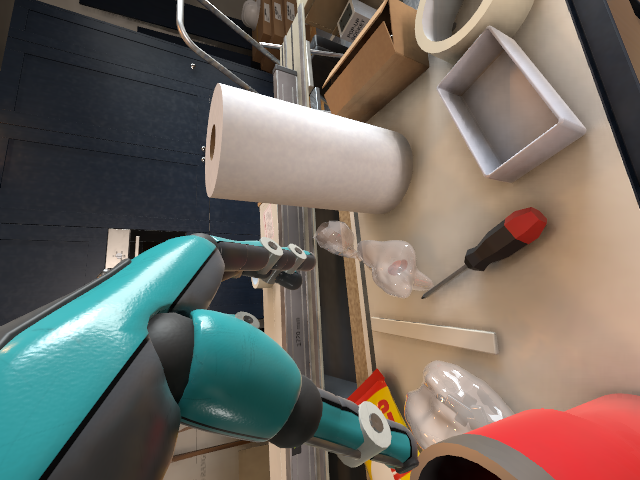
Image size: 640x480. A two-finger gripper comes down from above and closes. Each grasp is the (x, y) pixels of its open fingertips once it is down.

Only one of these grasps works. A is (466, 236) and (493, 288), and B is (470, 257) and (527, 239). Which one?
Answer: A

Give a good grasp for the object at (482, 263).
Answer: [[465, 246], [488, 282]]

